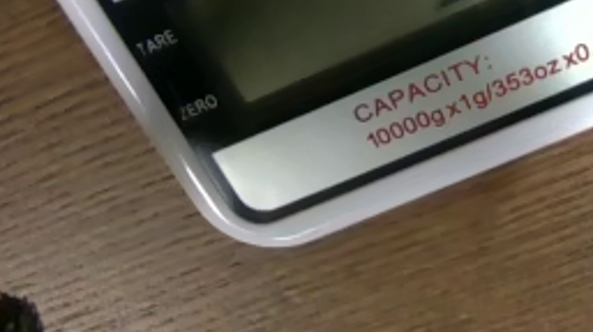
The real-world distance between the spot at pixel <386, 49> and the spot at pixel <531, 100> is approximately 2 cm.
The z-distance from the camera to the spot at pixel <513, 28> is 10 cm.
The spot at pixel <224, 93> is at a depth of 10 cm.
